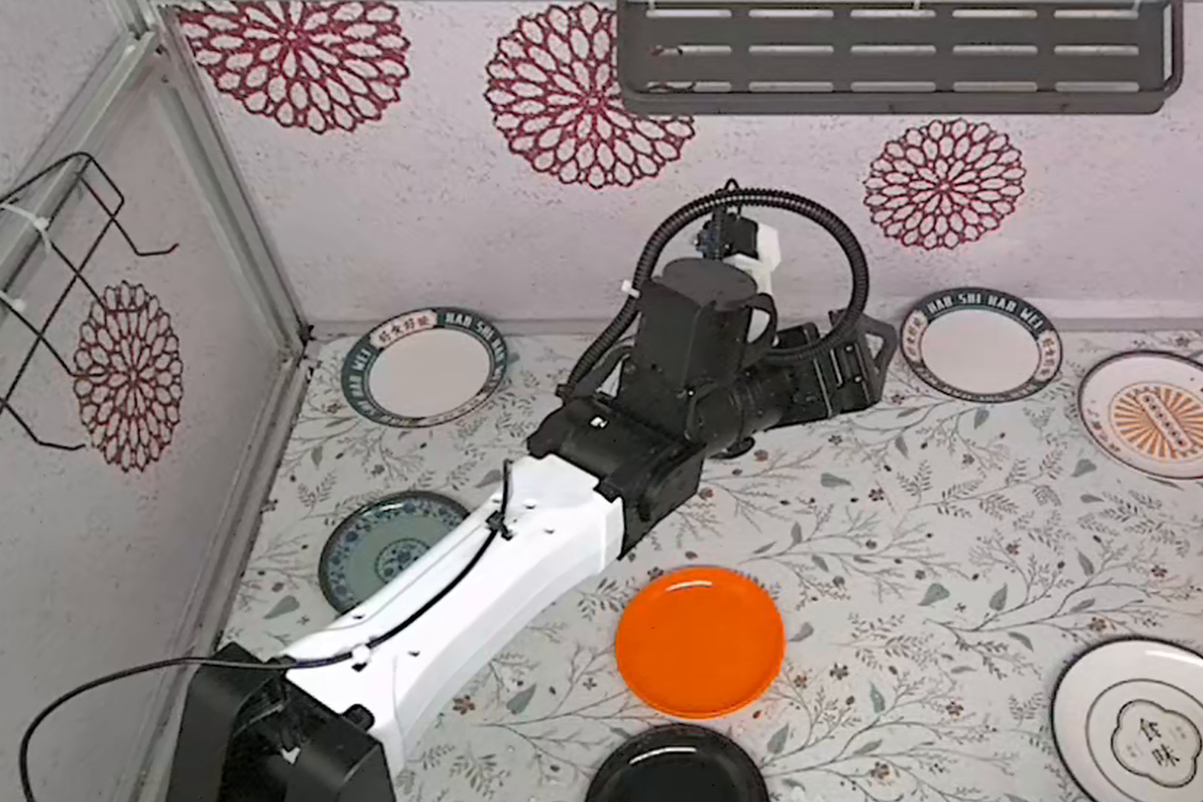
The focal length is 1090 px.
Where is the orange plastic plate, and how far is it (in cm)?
(696, 642), 98.9 cm
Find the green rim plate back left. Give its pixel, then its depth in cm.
(409, 369), 120.6 cm
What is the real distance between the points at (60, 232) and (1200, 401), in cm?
107.3
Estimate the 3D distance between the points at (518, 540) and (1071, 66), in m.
0.682
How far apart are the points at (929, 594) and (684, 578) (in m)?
0.232
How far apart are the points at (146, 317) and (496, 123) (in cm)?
37.6
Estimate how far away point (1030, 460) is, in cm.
113.5
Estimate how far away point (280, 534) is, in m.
1.067
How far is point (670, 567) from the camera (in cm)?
104.1
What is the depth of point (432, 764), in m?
0.918
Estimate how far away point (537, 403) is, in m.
1.180
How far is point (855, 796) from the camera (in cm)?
89.5
